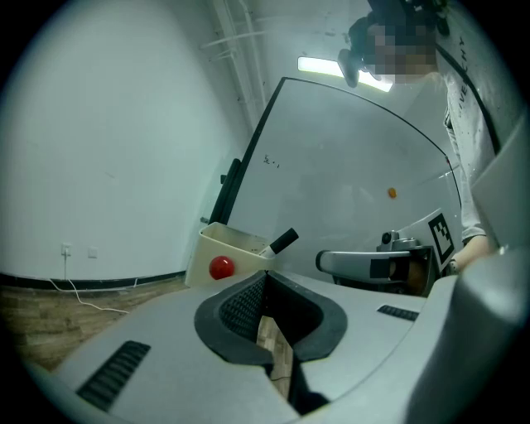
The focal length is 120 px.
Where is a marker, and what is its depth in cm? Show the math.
Position in the image: (283, 241)
Edge pixels: (264, 257), (295, 232)
Apparent span = sqrt((295 - 264)^2 + (257 - 232)^2) = 40 px
Real span: about 5.4 cm
Distance = focal length * real span / apparent span = 120 * 5.4 / 40 = 16.2 cm
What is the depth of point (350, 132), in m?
0.336
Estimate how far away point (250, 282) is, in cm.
8.4
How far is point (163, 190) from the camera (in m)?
1.244
